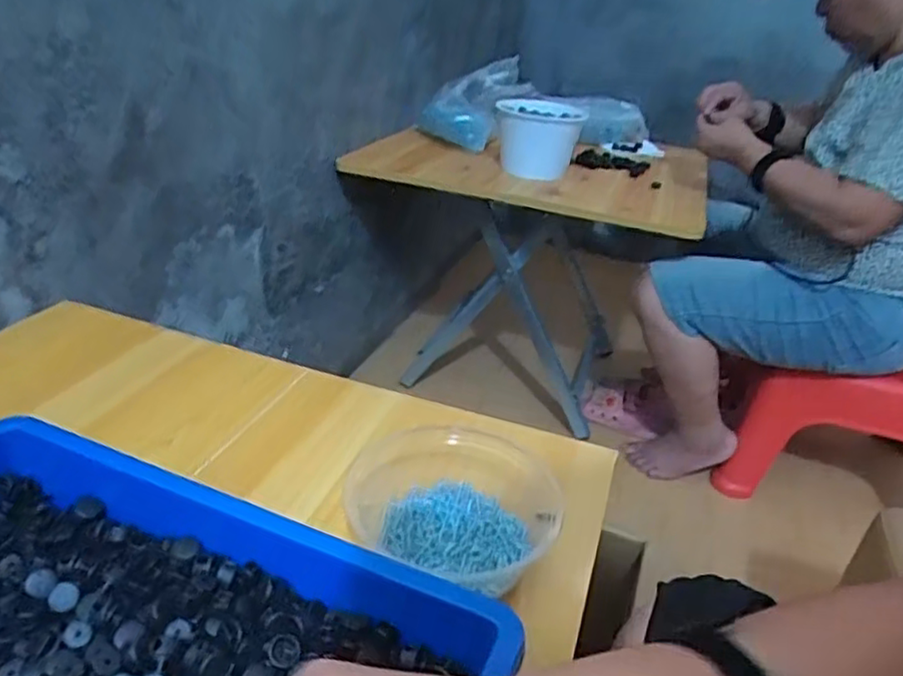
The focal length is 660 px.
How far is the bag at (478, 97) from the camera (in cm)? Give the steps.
Endpoints: (518, 56), (441, 139)
True size ≈ 23.6 cm
Size in pixels = sqrt((518 - 441)^2 + (139 - 56)^2) = 113 px
Depth = focal length * true size / size in pixels = 660 * 23.6 / 113 = 137.8 cm
